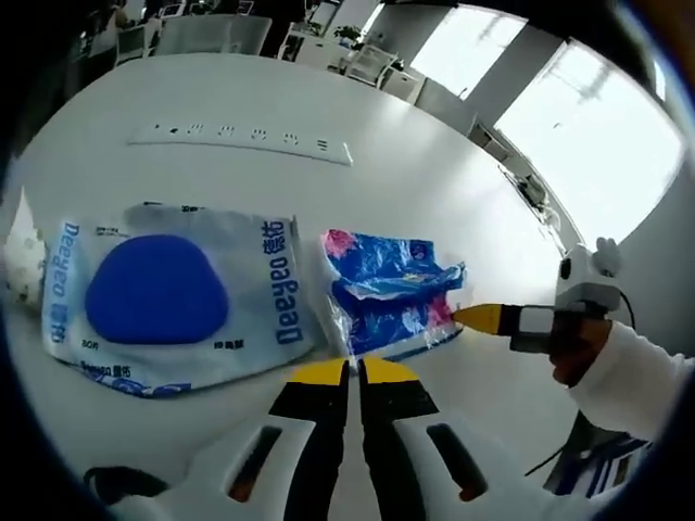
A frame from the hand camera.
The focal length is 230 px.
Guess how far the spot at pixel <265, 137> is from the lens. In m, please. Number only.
0.237

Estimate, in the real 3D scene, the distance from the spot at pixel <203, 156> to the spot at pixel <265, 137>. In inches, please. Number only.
3.3

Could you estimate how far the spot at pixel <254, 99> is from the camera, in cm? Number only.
28.5

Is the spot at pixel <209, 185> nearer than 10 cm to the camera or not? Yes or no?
No

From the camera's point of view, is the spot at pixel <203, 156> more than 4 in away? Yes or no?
Yes

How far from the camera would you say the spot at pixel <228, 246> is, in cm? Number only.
13.9

